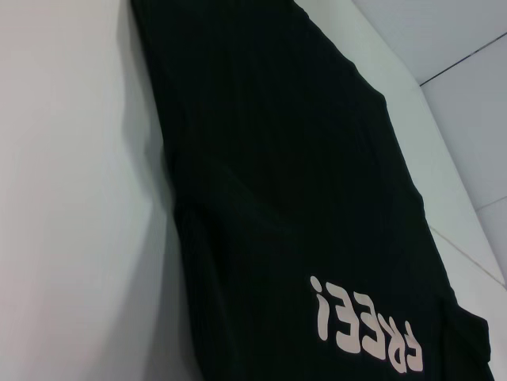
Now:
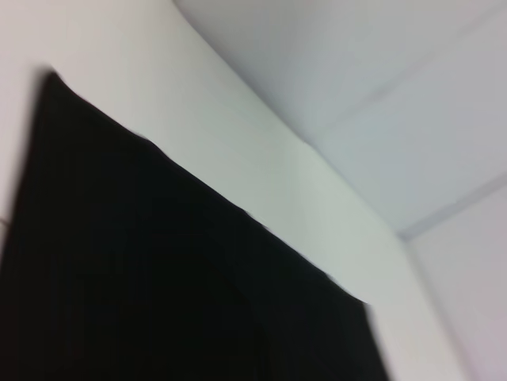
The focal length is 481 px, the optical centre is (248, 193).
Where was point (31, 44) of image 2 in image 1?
out of view
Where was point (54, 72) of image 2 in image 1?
out of view
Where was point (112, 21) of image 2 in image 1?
out of view
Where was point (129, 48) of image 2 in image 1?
out of view
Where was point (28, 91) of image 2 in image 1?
out of view
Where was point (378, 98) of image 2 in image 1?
out of view
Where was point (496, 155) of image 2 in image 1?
out of view
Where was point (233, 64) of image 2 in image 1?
out of view
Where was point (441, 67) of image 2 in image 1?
out of view
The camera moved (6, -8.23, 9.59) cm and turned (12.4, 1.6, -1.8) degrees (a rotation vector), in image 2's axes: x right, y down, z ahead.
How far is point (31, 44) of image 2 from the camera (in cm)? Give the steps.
Match in image 1: out of view, so can't triangulate
Depth: about 40.7 cm
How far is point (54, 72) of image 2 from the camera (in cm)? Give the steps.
Match in image 1: out of view, so can't triangulate
Depth: about 41.0 cm
